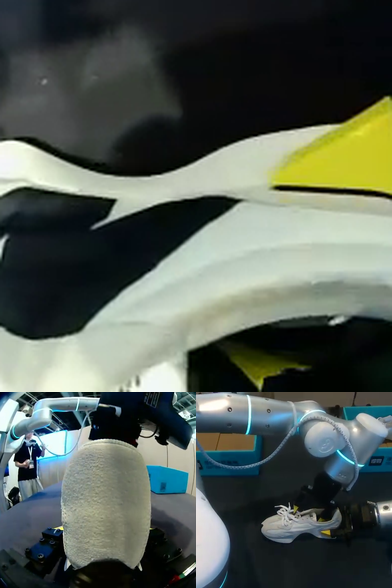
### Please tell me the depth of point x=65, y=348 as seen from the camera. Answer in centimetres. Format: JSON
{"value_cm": 8.0}

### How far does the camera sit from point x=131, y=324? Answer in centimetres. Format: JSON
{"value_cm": 8.0}

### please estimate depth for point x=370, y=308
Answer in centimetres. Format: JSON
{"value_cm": 7.8}

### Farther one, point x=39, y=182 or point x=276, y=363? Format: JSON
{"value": "point x=39, y=182"}

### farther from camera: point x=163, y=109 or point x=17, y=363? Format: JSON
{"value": "point x=163, y=109"}

